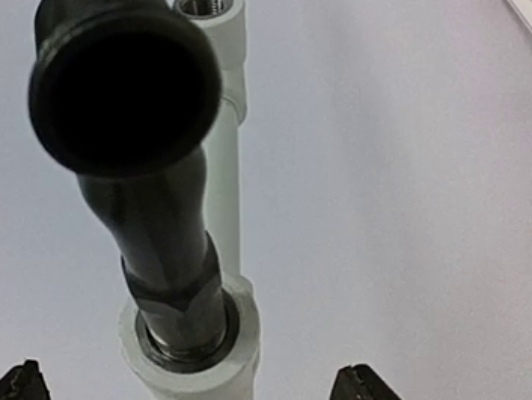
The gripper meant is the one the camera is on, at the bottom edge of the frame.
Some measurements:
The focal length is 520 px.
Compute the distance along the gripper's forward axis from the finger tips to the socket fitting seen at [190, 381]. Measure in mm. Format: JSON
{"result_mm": 21}
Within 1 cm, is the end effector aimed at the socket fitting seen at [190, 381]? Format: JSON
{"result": false}
